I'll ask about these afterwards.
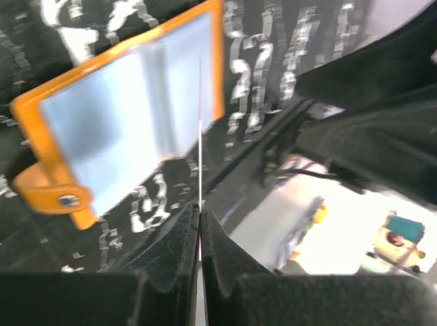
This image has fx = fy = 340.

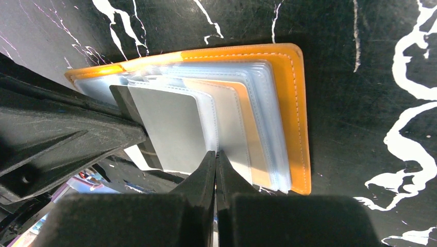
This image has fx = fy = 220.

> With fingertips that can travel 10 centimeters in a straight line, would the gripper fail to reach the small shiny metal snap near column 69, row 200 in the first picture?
no
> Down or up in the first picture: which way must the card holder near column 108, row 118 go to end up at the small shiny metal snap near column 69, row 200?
down
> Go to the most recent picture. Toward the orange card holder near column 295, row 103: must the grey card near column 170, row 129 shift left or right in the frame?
right
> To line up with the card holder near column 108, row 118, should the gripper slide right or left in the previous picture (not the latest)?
left
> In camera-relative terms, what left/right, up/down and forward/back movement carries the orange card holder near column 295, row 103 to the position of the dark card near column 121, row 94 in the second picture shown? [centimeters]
9.3 centimeters to the left / 0.9 centimeters up / 4.0 centimeters forward
